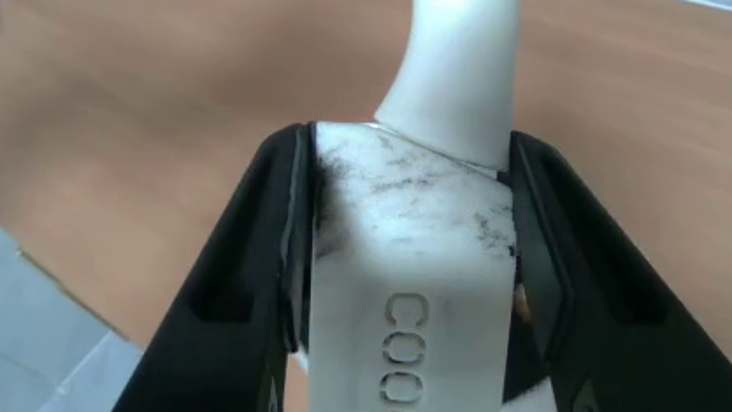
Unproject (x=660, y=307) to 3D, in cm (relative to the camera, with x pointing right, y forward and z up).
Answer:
(4.2, 8.3, -1.4)

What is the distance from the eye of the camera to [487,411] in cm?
13.0

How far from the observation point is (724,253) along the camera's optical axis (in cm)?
44.2

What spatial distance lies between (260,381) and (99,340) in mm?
1414

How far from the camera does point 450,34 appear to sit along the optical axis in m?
0.11

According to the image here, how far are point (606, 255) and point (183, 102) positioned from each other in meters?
0.63

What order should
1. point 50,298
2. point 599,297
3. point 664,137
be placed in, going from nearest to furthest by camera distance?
point 599,297, point 664,137, point 50,298

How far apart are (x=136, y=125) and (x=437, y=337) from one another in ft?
1.98

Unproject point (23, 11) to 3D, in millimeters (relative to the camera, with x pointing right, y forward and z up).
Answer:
(-526, 857, 300)

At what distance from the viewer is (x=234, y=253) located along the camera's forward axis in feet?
0.31

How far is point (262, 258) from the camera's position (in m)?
0.09

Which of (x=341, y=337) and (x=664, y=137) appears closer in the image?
(x=341, y=337)

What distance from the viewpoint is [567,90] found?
56.3 centimetres

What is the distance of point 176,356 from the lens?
0.07m

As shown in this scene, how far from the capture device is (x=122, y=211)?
576 mm

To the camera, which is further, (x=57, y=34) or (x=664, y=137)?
(x=57, y=34)

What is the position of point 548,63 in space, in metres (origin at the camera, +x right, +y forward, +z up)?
(0.191, 0.589, 0.149)

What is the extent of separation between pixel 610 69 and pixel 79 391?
4.218 ft

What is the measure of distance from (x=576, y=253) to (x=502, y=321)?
0.04 metres

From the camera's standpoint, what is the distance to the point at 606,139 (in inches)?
20.42

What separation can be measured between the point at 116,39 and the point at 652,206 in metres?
0.68

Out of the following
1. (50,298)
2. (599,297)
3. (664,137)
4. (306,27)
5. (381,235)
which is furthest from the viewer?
(50,298)
